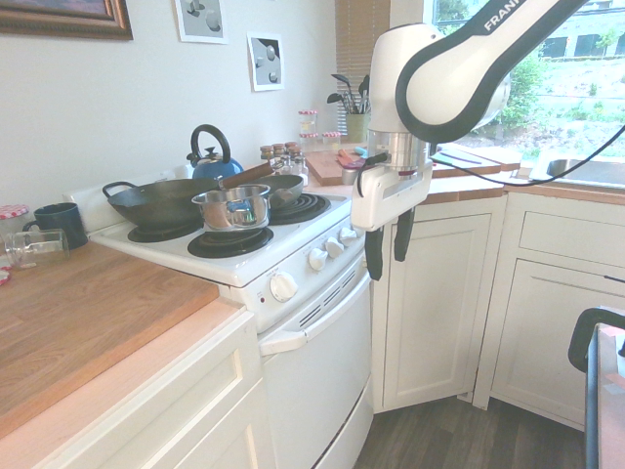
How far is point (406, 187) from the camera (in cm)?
58.4
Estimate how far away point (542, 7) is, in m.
0.34
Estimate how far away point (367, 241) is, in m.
0.58
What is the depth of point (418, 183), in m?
0.62
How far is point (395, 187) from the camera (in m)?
0.56
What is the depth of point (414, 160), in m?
0.54
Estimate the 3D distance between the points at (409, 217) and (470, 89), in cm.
28.0
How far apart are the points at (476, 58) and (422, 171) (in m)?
0.26
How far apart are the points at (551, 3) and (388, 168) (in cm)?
24.5
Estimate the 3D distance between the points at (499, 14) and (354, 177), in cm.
23.8
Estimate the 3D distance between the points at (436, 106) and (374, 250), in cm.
24.5
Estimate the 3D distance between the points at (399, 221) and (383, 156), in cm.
15.2
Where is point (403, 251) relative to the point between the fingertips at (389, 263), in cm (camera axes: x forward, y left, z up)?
2.2, -3.0, 1.9
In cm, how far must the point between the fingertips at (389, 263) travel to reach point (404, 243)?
4.7
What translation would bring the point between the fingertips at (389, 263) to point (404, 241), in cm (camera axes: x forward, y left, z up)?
1.5, -3.0, 3.5
